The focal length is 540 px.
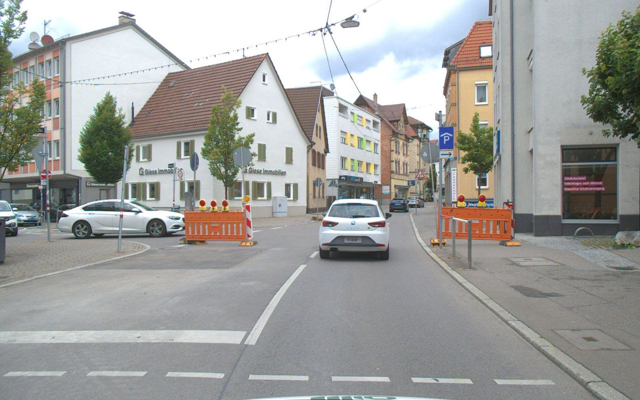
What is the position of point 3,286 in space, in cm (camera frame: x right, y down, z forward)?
(-556, 148, 931)

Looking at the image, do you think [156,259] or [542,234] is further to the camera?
[542,234]

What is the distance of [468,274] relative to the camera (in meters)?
10.4

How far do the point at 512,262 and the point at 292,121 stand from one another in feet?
95.9

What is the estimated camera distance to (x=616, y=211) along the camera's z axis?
1931cm

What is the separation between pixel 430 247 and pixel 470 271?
16.1 ft

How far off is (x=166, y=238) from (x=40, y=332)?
14.3 m

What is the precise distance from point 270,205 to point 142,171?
9.19 metres

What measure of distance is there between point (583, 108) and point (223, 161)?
19411mm

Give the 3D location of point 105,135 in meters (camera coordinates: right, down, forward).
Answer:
(-11.98, -3.17, 29.38)

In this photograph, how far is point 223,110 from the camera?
31.6 meters

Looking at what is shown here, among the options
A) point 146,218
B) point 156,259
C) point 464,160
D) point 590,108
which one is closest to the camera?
point 156,259

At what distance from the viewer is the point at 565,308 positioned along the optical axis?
23.5ft

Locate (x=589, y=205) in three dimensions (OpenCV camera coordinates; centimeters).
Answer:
(1290, 39, 2627)

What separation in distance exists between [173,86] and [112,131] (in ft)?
42.4

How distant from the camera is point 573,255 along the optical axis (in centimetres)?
1304

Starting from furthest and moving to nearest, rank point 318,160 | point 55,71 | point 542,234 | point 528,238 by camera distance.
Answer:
1. point 318,160
2. point 55,71
3. point 542,234
4. point 528,238

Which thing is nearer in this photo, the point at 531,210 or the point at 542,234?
the point at 542,234

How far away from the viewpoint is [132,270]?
11.4m

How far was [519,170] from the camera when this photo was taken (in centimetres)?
2088

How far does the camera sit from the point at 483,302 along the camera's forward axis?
7897 millimetres

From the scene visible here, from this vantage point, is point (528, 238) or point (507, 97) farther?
point (507, 97)

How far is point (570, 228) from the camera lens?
18.9m
